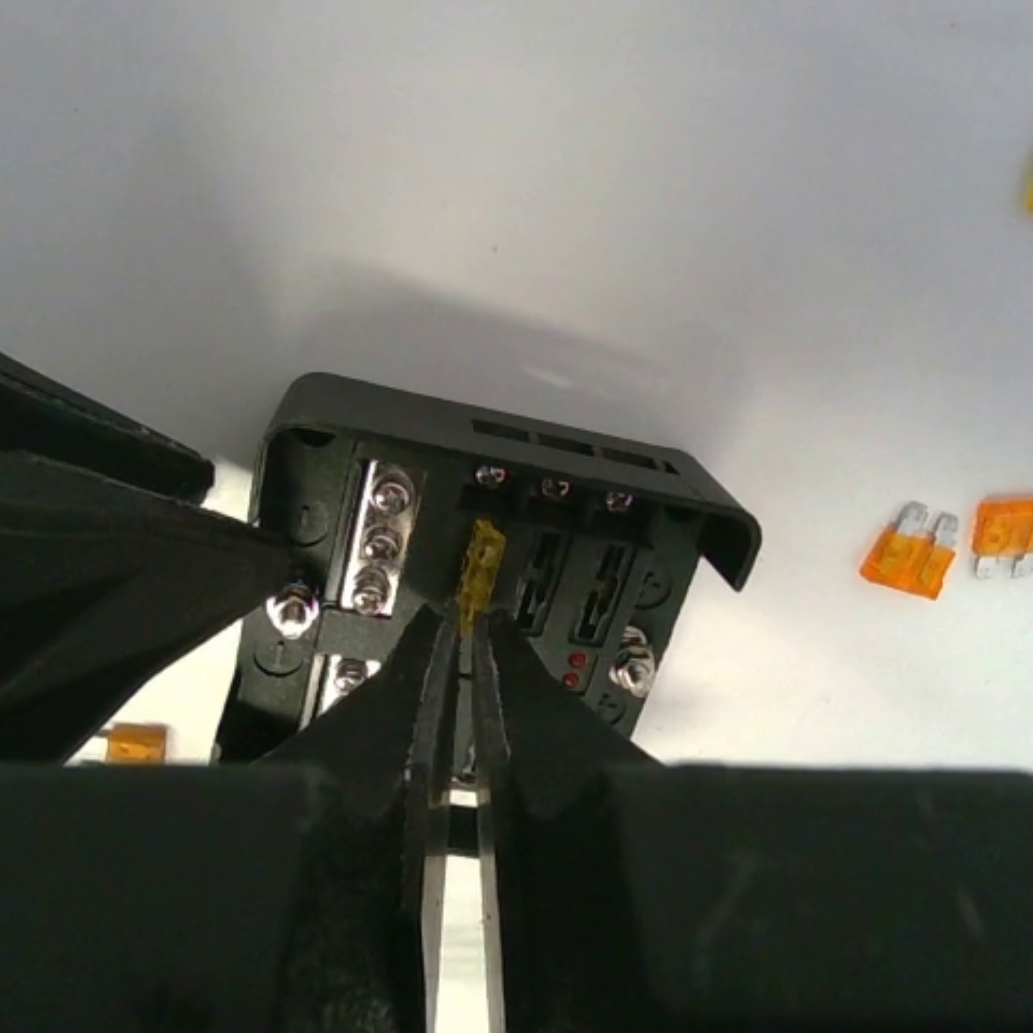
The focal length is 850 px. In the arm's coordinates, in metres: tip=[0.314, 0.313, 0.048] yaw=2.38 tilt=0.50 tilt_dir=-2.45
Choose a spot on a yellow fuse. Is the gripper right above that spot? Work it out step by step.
Yellow fuse: pixel (485, 543)
Where the gripper would land: (446, 598)
Gap right in the image ≈ 0.007 m
Gap up in the image ≈ 0.013 m
Image right, in the arm's axes = (cos(yaw), sin(yaw)) = (cos(2.38), sin(2.38)) = (-0.724, 0.690)
Image up, in the arm's axes = (-sin(yaw), cos(yaw)) = (-0.690, -0.724)
Move = gap right × image right + gap up × image up = 0.007 × (-0.724, 0.690) + 0.013 × (-0.690, -0.724) = (-0.014, -0.005) m
Goal = tip + move = (0.314, 0.313) + (-0.014, -0.005) = (0.300, 0.308) m
Distance to move = √((-0.014)² + (-0.005)²) = 0.015 m
Lined up (within 0.02 m)? 0.015 < 0.02, so yes
